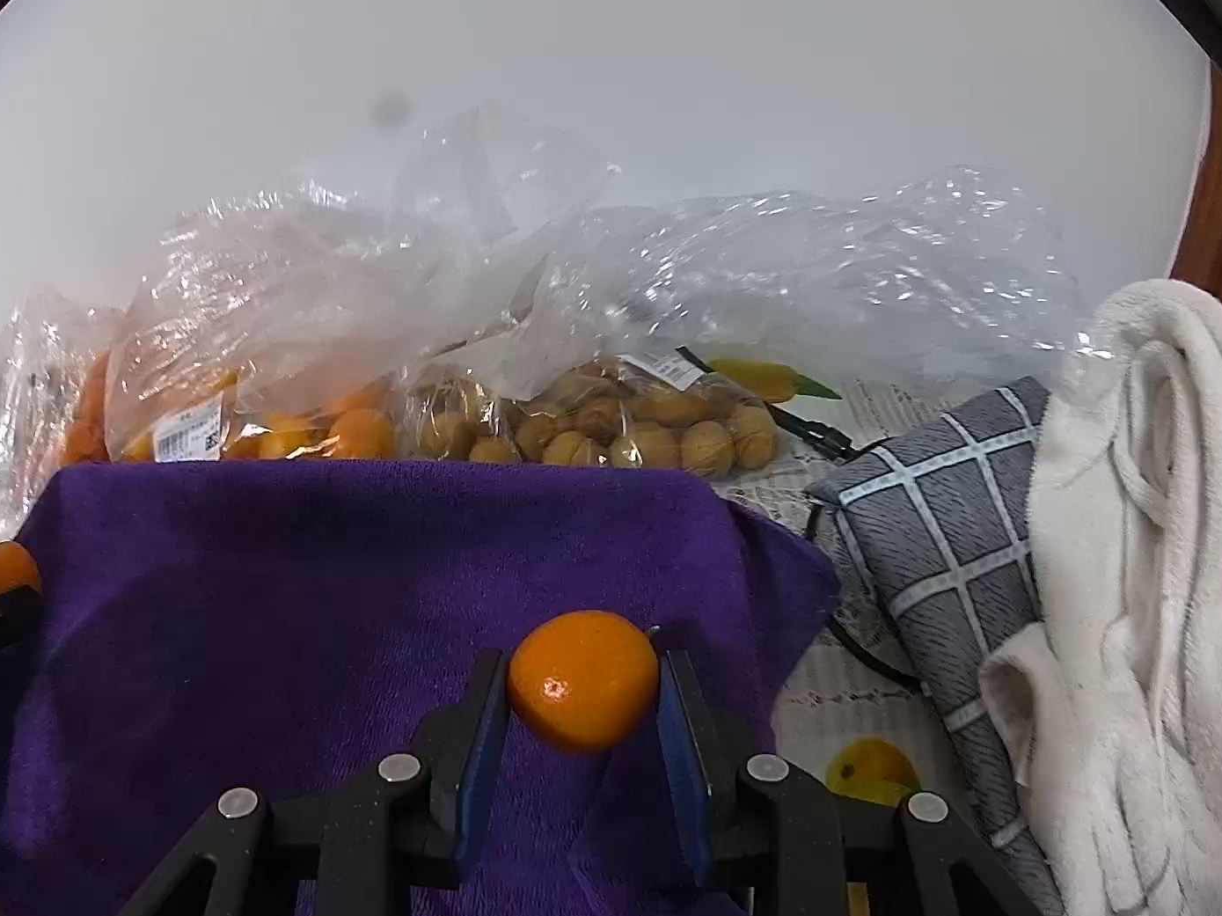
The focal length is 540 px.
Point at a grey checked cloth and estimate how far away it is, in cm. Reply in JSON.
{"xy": [931, 511], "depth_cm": 16.3}
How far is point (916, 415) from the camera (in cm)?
26.6
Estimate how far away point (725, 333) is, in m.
0.15
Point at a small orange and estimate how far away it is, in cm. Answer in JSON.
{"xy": [583, 674], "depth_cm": 10.6}
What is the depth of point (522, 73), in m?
0.18
